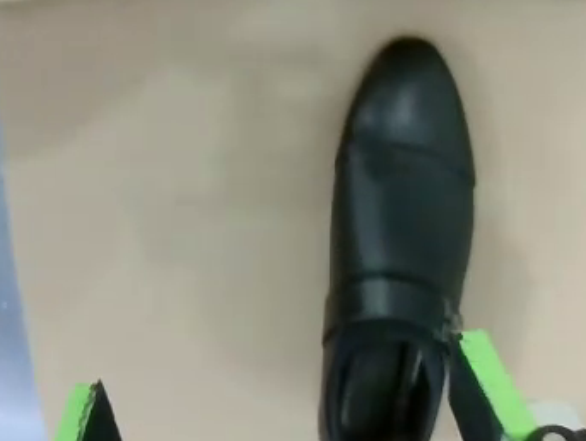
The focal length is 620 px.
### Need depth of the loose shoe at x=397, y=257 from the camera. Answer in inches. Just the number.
13.0

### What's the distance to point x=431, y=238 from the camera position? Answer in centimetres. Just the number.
34.0

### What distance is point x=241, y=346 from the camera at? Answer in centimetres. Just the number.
41.7

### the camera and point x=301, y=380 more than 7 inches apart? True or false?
True.

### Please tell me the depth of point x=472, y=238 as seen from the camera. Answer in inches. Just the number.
15.5

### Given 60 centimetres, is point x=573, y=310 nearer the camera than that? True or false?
True.

